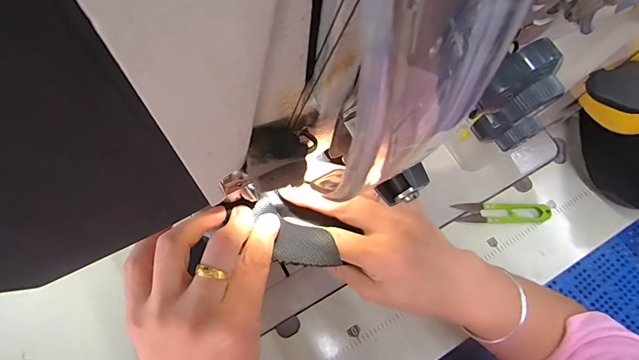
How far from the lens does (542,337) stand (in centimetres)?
31.3

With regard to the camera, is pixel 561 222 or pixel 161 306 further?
pixel 561 222

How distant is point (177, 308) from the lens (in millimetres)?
195

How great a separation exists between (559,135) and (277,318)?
446 mm

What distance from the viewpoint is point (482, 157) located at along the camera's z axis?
1.618ft

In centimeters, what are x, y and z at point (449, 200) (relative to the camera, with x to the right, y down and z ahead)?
(16.2, 2.6, 47.1)

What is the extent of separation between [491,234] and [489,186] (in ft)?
0.221

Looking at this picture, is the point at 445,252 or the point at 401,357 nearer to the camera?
the point at 445,252

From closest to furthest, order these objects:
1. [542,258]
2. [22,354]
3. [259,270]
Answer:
[259,270] → [22,354] → [542,258]

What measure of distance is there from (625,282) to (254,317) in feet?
3.371

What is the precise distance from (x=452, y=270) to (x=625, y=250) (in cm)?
95.1

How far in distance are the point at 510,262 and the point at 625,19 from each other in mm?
281

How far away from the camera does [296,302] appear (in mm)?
417

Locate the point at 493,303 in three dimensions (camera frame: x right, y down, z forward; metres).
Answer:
(0.126, 0.090, 0.273)

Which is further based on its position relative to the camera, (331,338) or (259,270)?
(331,338)

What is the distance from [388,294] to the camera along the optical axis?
244 millimetres

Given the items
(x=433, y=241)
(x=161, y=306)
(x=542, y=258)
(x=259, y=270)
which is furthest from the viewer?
(x=542, y=258)

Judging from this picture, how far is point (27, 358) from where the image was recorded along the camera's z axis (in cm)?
38.8

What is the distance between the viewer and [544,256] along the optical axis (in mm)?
446

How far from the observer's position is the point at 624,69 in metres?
0.305

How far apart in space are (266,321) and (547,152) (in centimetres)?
42.3

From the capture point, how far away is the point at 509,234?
1.502ft

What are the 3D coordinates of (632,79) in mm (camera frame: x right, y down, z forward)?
(251, -81, 302)
